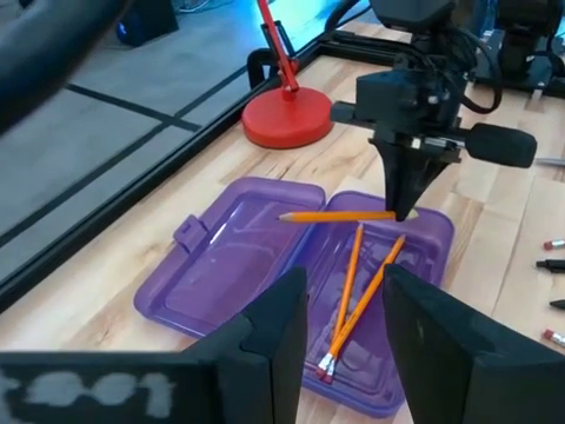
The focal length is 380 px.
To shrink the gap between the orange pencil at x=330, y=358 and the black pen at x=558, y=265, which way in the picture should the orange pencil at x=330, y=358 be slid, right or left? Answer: Right
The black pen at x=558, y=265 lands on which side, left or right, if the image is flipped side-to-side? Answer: Left
